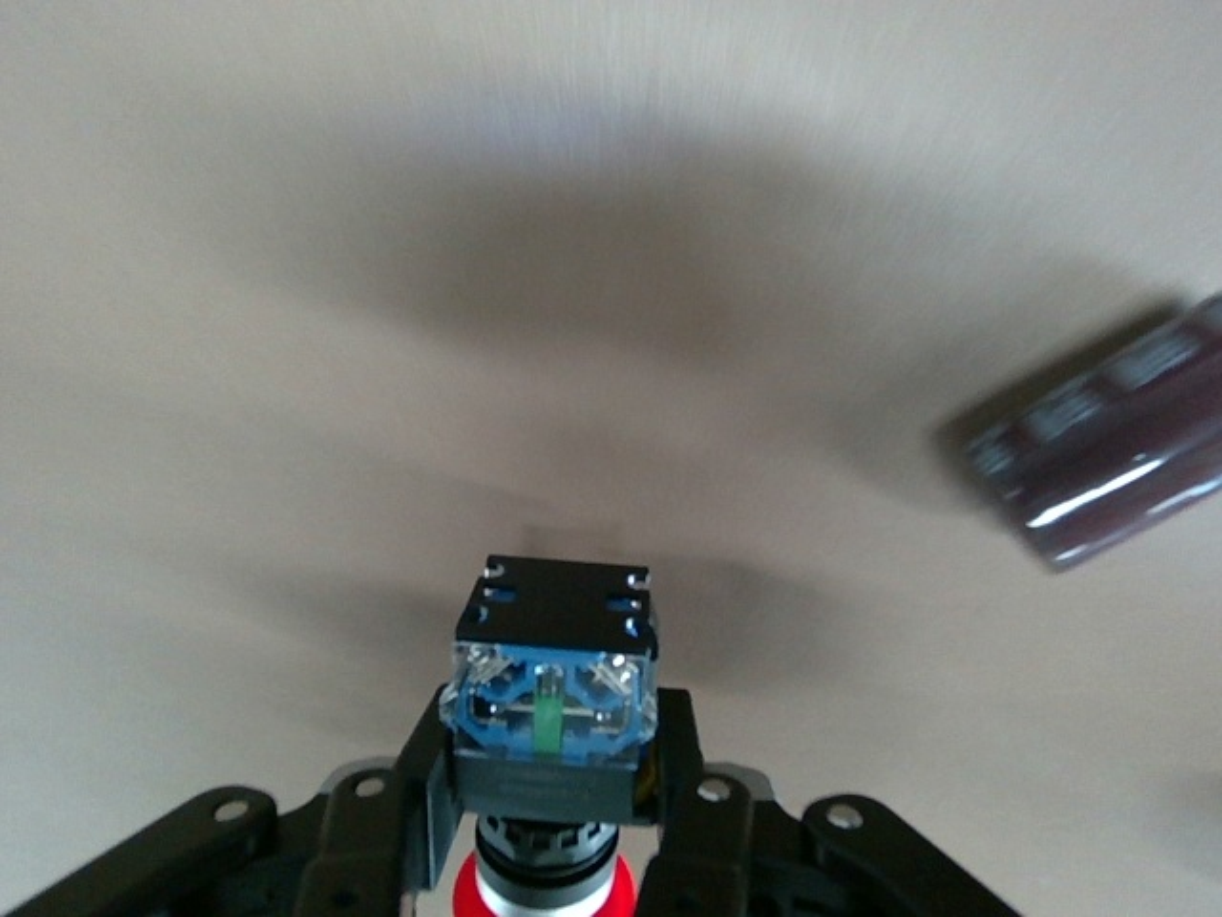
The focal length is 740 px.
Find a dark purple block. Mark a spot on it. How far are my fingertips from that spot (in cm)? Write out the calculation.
Where the fingertips would meet: pixel (567, 730), depth ≈ 16.4 cm
Dark purple block: pixel (1108, 459), depth ≈ 12.8 cm
Forward = object depth − fingertip depth = 12.8 − 16.4 = -3.6 cm
Right of the fingertips ≈ 9.7 cm
Down from the fingertips ≈ -6.0 cm
Total distance = √(forward² + right² + down²) = √((-3.6)² + 9.7² + (-6.0)²) = 12.0 cm
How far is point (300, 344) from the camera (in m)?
0.153
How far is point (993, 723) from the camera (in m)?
0.178
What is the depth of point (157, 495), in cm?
16.9
